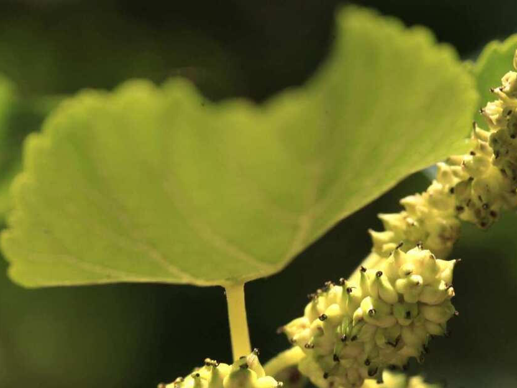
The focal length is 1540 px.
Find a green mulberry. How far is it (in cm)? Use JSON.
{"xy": [485, 160], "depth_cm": 14.9}
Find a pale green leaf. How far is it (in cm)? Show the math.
Pixel: (230, 164)
Edges: (0, 242), (470, 86)
Size in pixels = sqrt((470 - 0)^2 + (242 - 86)^2) = 495 px
Real size: about 4.2 cm
Depth = focal length * real size / size in pixels = 1540 * 4.2 / 495 = 13.1 cm
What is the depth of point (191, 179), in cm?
13.1
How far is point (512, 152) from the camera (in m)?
0.147
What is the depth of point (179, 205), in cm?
13.5
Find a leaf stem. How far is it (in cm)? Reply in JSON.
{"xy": [238, 321], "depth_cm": 15.5}
